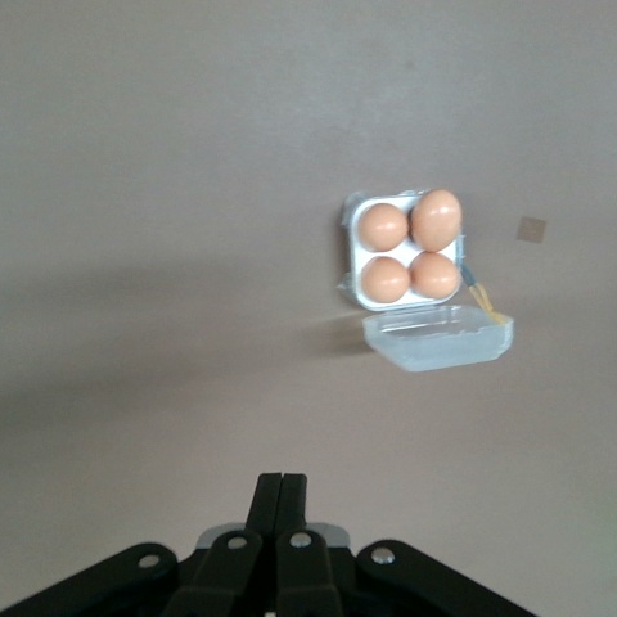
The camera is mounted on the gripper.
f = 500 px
Input: How much jaw opening does the smooth tan-orange egg at (384, 279) require? Measure in cm. Tell me briefly.
Output: Looks like 4.1 centimeters.
